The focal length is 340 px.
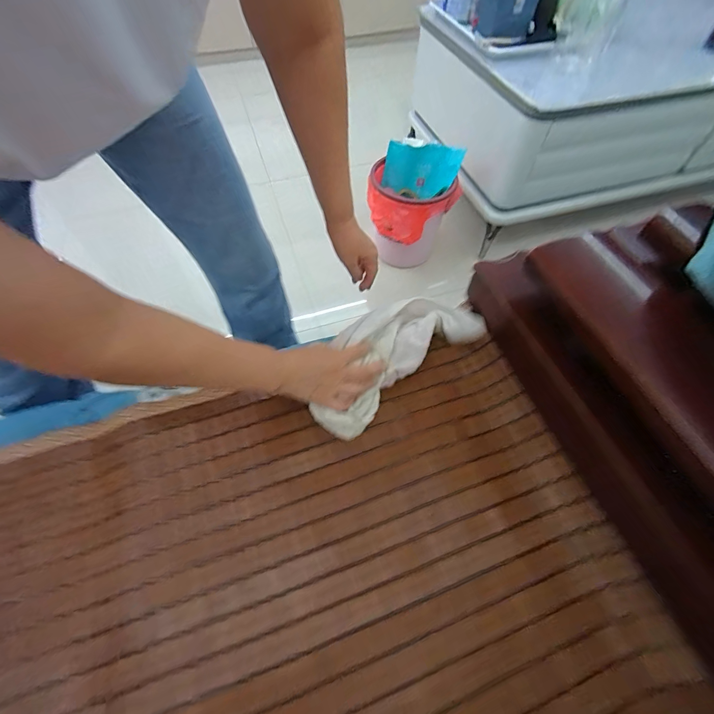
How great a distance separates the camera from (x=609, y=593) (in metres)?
0.402

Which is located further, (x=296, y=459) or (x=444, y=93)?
(x=444, y=93)

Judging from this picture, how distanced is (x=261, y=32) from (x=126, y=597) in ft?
2.070

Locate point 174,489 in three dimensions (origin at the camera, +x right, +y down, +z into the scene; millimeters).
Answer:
(-242, 175, 455)

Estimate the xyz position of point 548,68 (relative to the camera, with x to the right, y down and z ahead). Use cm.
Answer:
(54.7, -82.2, 97.7)

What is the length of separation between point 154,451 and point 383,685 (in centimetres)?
39.4

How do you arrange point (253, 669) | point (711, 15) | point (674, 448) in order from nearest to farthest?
point (674, 448) < point (253, 669) < point (711, 15)

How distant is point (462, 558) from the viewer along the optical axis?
0.425 meters

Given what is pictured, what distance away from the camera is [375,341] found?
52.7 cm

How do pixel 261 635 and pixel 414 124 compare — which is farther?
pixel 414 124

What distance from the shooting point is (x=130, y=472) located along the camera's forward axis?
0.466 meters

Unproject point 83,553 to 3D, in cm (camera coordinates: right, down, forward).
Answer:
(-34.3, 24.7, 43.0)

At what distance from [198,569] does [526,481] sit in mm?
433

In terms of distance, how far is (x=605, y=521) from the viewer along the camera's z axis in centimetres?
42.4

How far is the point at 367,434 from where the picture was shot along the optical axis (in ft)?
1.614

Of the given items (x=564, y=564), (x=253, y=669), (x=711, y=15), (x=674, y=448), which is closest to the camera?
(x=674, y=448)

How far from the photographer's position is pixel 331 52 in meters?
0.328

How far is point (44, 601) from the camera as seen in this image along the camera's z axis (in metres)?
0.403

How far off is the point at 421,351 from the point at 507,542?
279mm

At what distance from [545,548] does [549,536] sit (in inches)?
0.63

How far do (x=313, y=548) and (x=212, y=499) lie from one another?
0.485 ft

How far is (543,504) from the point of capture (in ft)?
1.476

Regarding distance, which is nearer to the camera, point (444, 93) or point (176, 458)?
point (176, 458)
